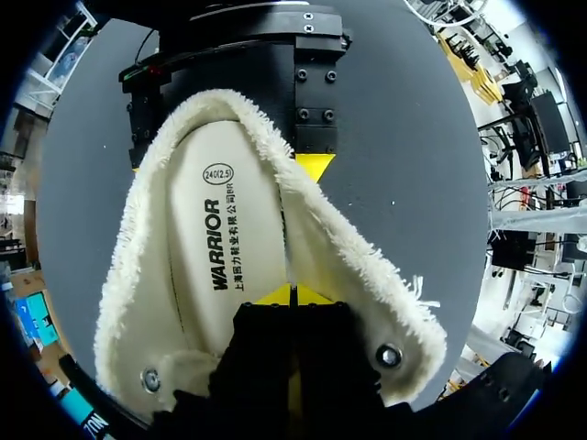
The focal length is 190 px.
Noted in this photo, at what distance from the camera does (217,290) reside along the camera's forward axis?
9.2 cm

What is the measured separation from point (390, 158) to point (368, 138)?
2.2 centimetres

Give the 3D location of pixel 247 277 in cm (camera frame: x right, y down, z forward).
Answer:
(-2.5, 3.3, 9.5)

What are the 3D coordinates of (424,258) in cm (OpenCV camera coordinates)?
(10.8, 3.7, 13.3)

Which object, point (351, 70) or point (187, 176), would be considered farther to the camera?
point (351, 70)

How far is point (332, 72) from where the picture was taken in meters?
0.07

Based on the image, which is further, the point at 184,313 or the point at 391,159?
the point at 391,159

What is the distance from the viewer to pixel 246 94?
0.384ft

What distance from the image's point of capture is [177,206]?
0.284 feet

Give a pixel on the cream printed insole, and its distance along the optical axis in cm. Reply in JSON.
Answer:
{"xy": [221, 248], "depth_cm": 9.2}

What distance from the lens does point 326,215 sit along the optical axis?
0.08 m

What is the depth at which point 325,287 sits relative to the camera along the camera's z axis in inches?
3.48

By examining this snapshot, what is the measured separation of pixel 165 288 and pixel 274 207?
0.07m

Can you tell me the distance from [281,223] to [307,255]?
2.1 centimetres

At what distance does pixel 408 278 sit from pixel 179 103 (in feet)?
0.75

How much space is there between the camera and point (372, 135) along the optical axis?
5.04 inches

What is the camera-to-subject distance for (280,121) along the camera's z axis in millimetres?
120
